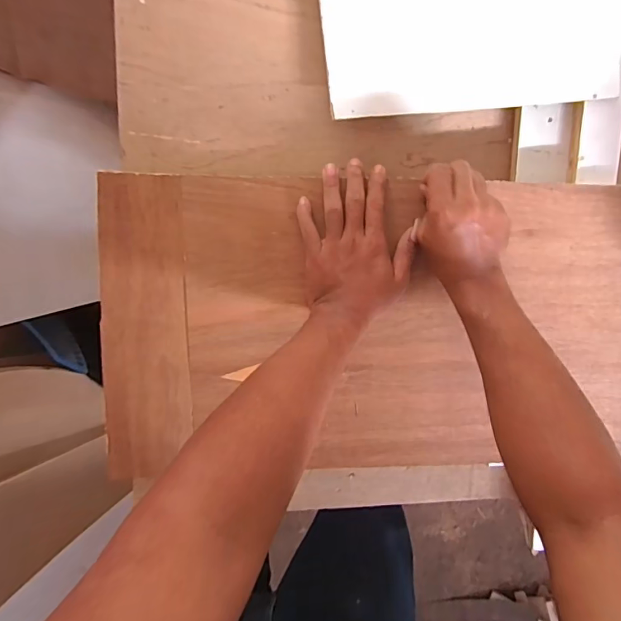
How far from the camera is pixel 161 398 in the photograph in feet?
1.727

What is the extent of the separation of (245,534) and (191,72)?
1.446 ft

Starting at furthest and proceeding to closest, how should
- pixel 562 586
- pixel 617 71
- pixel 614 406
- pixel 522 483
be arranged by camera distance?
pixel 614 406 > pixel 617 71 > pixel 522 483 > pixel 562 586

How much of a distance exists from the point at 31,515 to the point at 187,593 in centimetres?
92.8

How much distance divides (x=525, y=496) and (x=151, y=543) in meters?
0.297

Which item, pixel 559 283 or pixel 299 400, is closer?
pixel 299 400

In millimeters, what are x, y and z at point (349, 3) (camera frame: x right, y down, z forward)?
(43, -320, 454)

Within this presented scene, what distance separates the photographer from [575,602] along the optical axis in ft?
0.985

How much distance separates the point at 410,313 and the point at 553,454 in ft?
0.685

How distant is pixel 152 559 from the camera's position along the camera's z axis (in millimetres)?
253

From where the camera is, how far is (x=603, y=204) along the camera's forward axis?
47.5cm

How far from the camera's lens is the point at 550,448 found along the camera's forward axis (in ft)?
1.186

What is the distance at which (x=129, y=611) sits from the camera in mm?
228

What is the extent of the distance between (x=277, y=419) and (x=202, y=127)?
0.327 m

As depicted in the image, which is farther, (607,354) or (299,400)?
(607,354)

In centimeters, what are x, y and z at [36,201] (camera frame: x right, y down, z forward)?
(-53.2, -21.7, 93.9)

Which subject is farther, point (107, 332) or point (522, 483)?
point (107, 332)

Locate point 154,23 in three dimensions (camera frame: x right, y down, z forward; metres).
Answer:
(-0.155, -0.292, 0.466)

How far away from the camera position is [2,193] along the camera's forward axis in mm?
888

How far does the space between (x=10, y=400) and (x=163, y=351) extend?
0.632 m

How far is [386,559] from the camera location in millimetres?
684

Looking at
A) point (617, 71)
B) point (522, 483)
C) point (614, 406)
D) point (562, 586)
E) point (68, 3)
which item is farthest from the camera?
point (68, 3)

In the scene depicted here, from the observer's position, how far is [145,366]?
0.521m
